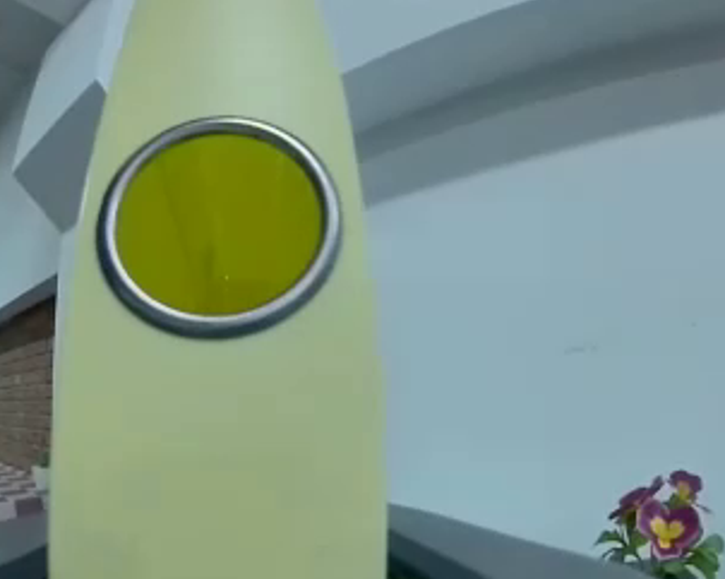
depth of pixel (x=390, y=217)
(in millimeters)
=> 636 mm.
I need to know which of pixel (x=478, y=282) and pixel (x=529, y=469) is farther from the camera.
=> Pixel (x=478, y=282).
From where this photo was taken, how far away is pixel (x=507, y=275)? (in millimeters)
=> 559 mm.
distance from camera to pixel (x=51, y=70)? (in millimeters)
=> 657 mm.
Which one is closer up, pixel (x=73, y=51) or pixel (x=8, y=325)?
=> Pixel (x=73, y=51).
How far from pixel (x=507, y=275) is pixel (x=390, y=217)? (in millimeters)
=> 210 mm.
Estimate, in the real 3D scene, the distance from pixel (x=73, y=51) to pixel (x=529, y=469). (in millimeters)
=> 1248 mm.
